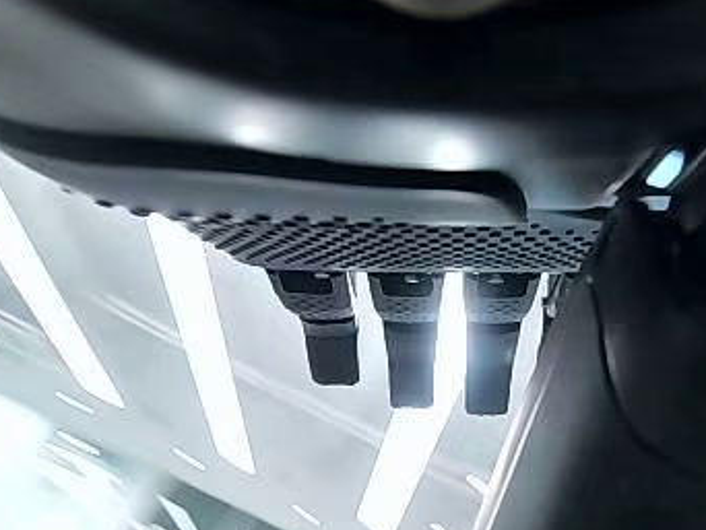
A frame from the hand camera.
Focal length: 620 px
Input: From where this photo was taken, how far away is point (537, 396)?
A. 65 millimeters B. 204 millimeters C. 116 millimeters D. 361 millimeters
Output: A
Input: Which of point (188, 145) and point (579, 215) is at the front, depth-wise?
A. point (188, 145) B. point (579, 215)
Output: A
Input: What's the depth of point (56, 141) in this frame?
A. 39 millimeters B. 64 millimeters
Output: B
